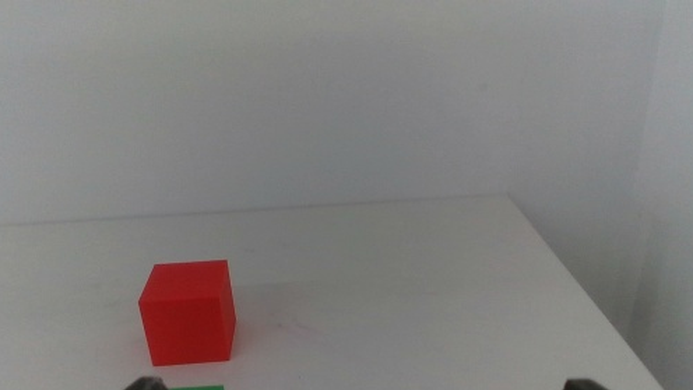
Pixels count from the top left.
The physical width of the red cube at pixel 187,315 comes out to 0.062 m.
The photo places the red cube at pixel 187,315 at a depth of 0.407 m.
